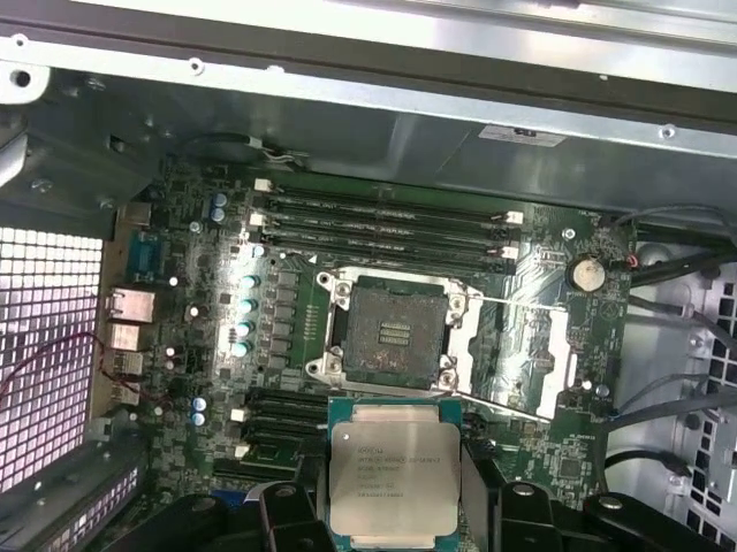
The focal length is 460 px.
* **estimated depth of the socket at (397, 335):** 0.281 m
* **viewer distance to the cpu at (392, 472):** 0.145 m
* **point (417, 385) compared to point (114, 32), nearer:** Point (114, 32)
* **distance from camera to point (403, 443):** 0.145 m
